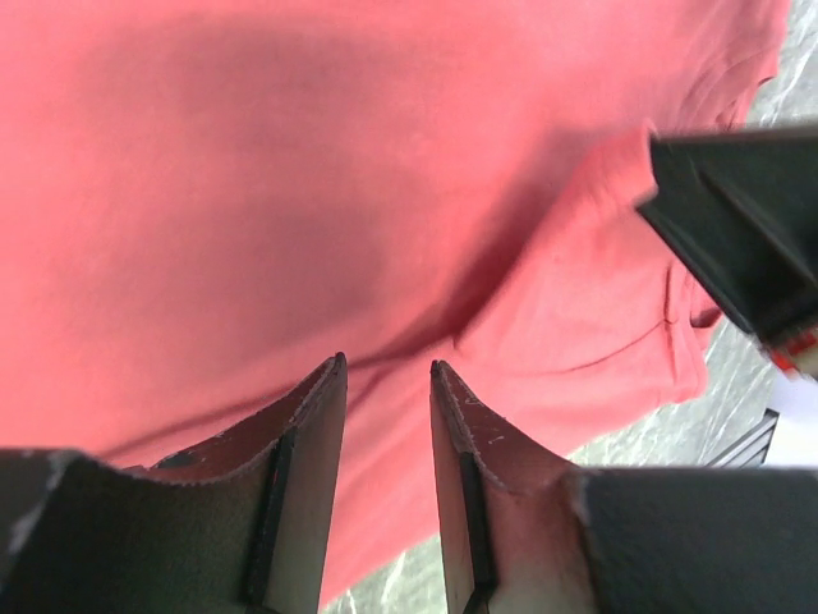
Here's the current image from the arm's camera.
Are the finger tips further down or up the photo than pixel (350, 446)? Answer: Up
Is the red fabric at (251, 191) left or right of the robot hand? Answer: Left
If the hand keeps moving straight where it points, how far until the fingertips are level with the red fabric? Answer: 4.6 cm
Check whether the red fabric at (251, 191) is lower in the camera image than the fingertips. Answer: No
